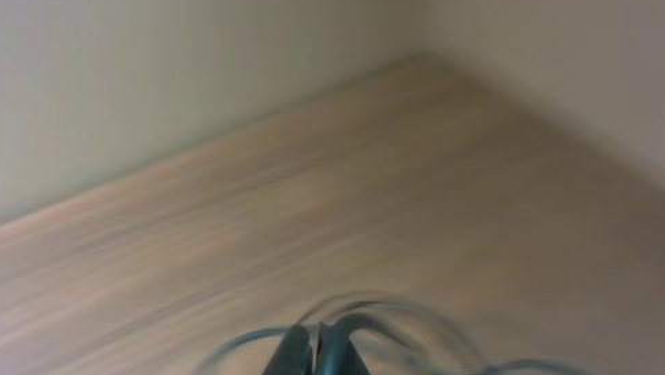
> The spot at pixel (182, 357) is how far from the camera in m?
0.398
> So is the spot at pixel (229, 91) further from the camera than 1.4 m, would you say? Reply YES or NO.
NO
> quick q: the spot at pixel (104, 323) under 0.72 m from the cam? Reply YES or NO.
YES
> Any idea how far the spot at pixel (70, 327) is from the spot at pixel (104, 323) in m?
0.034
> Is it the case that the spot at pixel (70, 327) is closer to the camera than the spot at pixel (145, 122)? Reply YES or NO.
YES
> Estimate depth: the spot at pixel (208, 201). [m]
0.529
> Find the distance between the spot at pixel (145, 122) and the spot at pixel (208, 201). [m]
0.134
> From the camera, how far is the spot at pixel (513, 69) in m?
0.595
